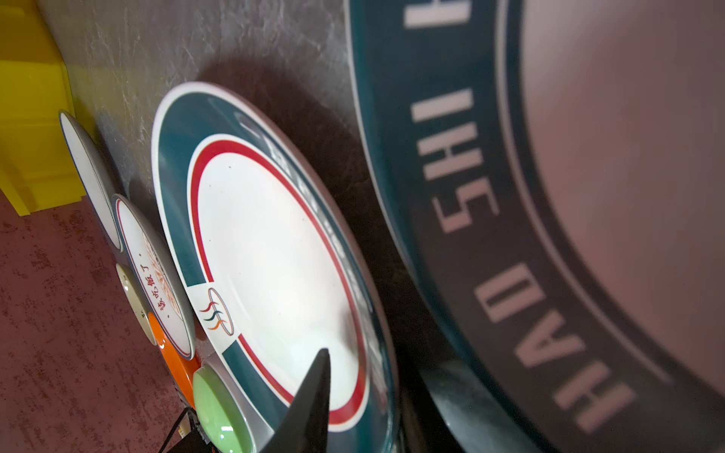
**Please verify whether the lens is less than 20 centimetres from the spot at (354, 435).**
Yes.

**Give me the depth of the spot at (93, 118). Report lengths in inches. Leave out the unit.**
11.8

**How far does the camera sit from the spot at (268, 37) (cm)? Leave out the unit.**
8.7

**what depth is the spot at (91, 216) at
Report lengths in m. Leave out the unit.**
0.637

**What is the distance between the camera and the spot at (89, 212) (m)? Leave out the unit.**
0.636

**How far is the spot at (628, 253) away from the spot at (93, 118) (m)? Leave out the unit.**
0.460

